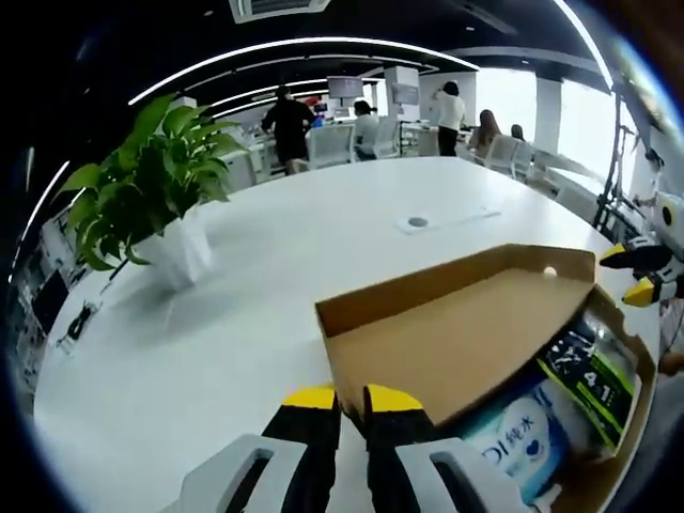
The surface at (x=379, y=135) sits 2.13 metres from the camera.
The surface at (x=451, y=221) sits 0.44 metres from the camera.
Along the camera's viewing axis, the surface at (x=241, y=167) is 2.34 metres out.
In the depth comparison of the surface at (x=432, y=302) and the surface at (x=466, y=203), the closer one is the surface at (x=432, y=302).
